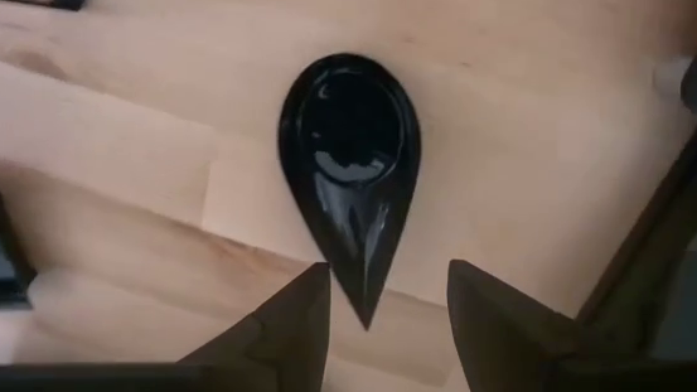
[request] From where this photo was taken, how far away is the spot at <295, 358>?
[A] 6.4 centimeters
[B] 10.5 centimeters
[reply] A
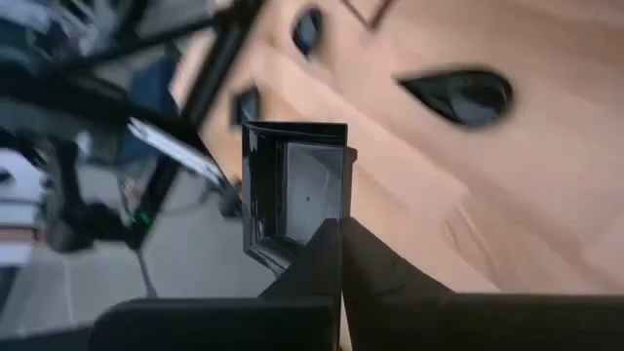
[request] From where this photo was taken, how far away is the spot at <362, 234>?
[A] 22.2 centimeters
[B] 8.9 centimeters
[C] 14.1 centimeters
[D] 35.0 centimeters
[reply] B
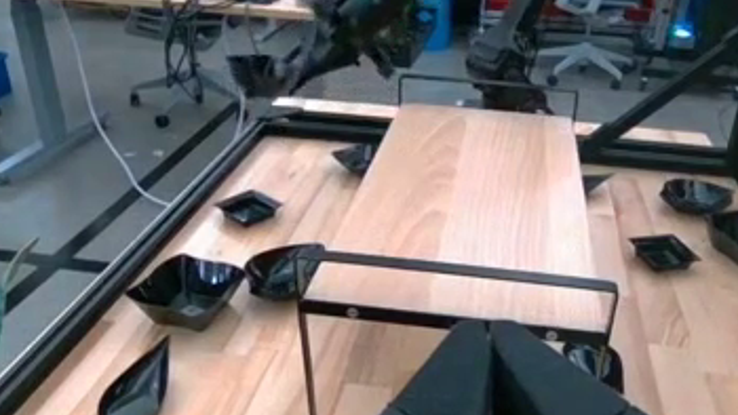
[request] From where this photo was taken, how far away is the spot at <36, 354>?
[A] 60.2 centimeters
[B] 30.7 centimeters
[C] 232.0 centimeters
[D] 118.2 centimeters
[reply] A
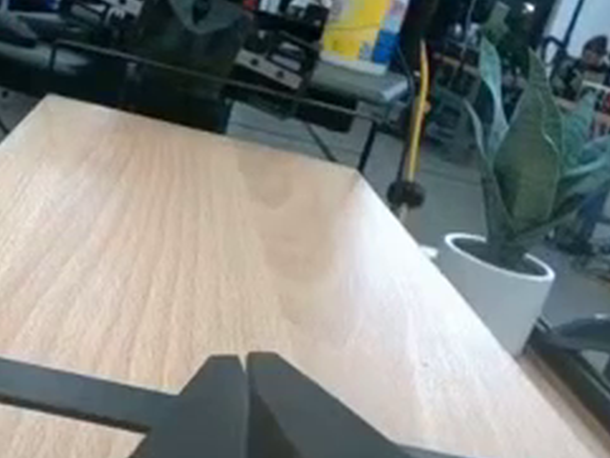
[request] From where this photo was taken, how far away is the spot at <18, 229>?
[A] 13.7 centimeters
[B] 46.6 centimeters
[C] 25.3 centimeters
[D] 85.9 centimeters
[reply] C
